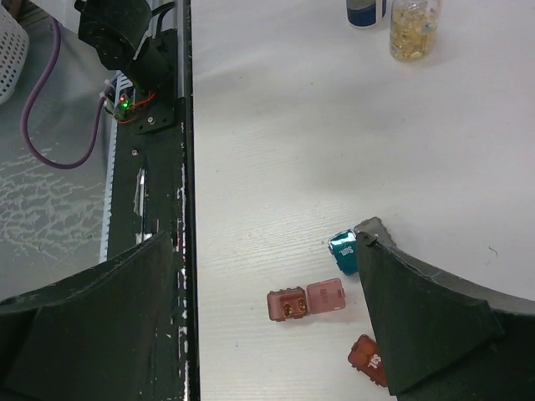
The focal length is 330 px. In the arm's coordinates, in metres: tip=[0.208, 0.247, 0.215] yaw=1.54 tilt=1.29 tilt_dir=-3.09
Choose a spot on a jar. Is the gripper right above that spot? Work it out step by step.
Jar: at (415, 17)
Where the gripper would land: (317, 287)
Gap right in the picture ≈ 0.128 m
Gap up in the picture ≈ 0.280 m
Picture right, in the arm's axes = (cos(yaw), sin(yaw)) = (cos(1.54), sin(1.54)) = (0.031, 1.000)
Picture up, in the arm's axes = (-sin(yaw), cos(yaw)) = (-1.000, 0.031)
Move = gap right · picture right + gap up · picture up = 0.128 · (0.031, 1.000) + 0.280 · (-1.000, 0.031) = (-0.276, 0.137) m
Goal = tip + move = (0.208, 0.247) + (-0.276, 0.137) = (-0.068, 0.384) m
Length of the move = √((-0.276)² + 0.137²) = 0.308 m
Lined up (within 0.02 m)? 0.308 ≥ 0.02, so no
